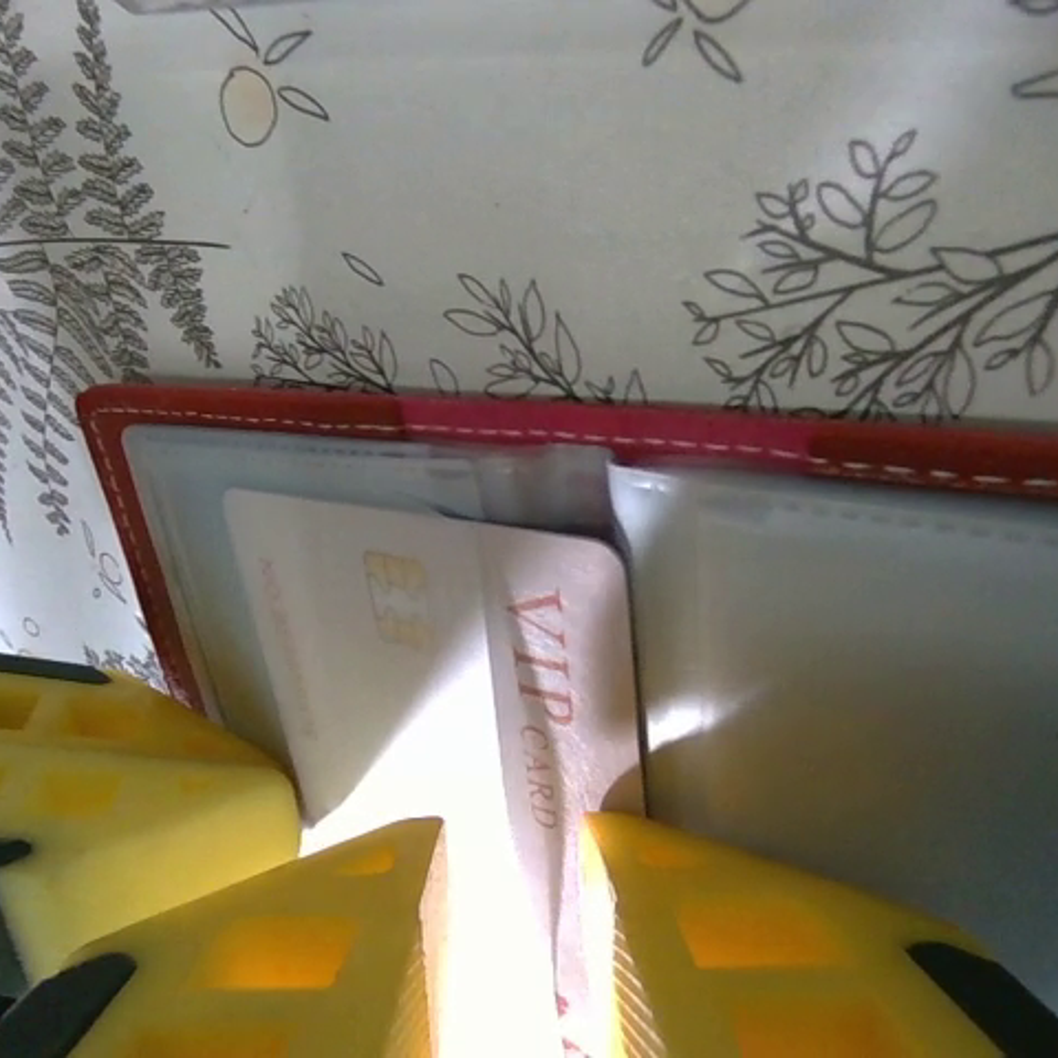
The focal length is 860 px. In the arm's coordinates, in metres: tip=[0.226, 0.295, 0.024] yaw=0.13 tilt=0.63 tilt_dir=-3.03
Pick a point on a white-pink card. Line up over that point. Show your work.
White-pink card: at (391, 662)
Where the gripper would land: (557, 813)
Gap right in the image: about -0.023 m
Gap up in the image: about 0.013 m
Image right, in the arm's axes = (cos(yaw), sin(yaw)) = (cos(0.13), sin(0.13)) = (0.992, 0.130)
Image up, in the arm's axes = (-sin(yaw), cos(yaw)) = (-0.130, 0.992)
Move = gap right * image right + gap up * image up = -0.023 * (0.992, 0.130) + 0.013 * (-0.130, 0.992) = (-0.025, 0.010) m
Goal = tip + move = (0.226, 0.295) + (-0.025, 0.010) = (0.201, 0.305) m
Distance to move = sqrt((-0.025)^2 + 0.010^2) = 0.027 m
Lined up already (within 0.02 m)? 0.027 >= 0.02, so no
